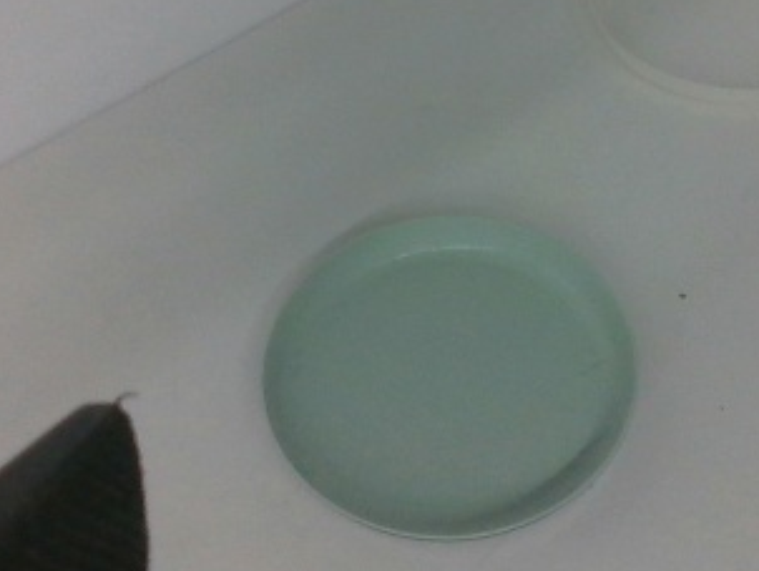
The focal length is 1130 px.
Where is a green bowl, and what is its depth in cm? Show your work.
Location: (448, 371)
Edges: (265, 377), (634, 377)
Span in pixels = 634 - 265 = 369 px
Physical span ≈ 18.6 cm
Depth = focal length · physical span / span in pixels = 1130 · 18.6 / 369 = 57.0 cm
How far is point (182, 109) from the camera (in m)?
0.712
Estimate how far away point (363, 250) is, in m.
0.620
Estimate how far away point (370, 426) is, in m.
0.564
